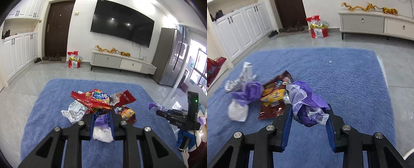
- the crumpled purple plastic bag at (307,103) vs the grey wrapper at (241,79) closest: The crumpled purple plastic bag.
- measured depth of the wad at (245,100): 22.9 cm.
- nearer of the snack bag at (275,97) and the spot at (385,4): The snack bag at (275,97).
